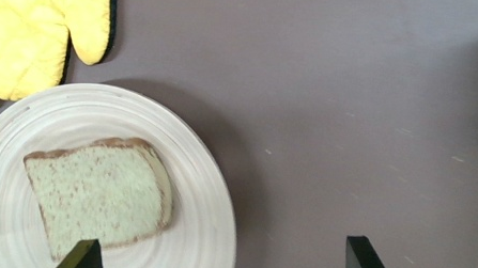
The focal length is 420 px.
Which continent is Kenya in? Kenya is in Africa.
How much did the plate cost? I can't tell the plate's price from a photo.
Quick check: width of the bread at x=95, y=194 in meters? 0.139 m
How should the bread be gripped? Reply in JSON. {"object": "bread", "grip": "gentle", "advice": "Hold it by the crust edges and avoid squeezing, as it is soft."}
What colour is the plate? The plate is white or off-white.
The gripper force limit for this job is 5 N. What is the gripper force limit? The gripper force limit is 5 N.
